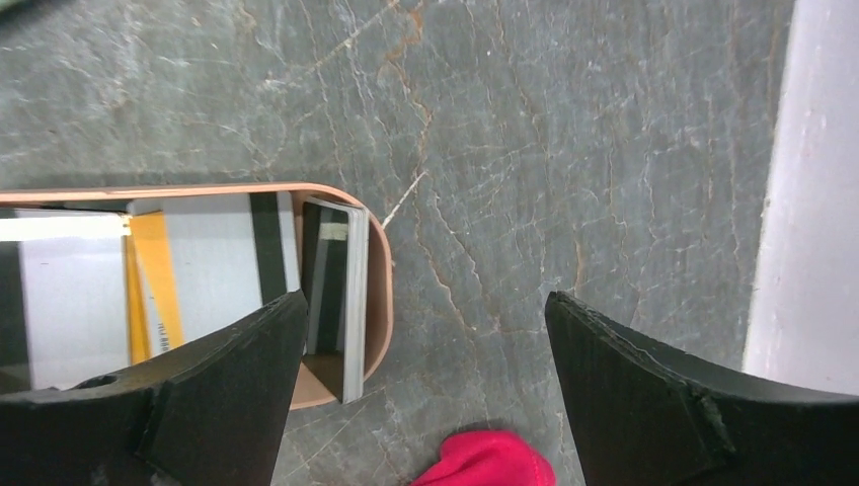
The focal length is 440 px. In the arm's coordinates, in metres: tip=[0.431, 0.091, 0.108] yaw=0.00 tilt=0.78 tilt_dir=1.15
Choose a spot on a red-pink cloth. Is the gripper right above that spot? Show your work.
Red-pink cloth: pixel (487, 458)
Going straight down, the gripper lands at: (377, 258)
Gap right in the image: about 0.074 m
Gap up in the image: about -0.138 m
Image right, in the arm's axes = (cos(yaw), sin(yaw)) = (cos(0.00), sin(0.00)) = (1.000, 0.000)
Image up, in the arm's axes = (-sin(yaw), cos(yaw)) = (0.000, 1.000)
Move = gap right * image right + gap up * image up = 0.074 * (1.000, 0.000) + (-0.138) * (0.000, 1.000) = (0.074, -0.138) m
New position = tip + move = (0.431, 0.091) + (0.074, -0.138) = (0.505, -0.047) m
Distance to move = sqrt(0.074^2 + (-0.138)^2) = 0.157 m
Lined up (within 0.02 m)? 0.157 >= 0.02, so no
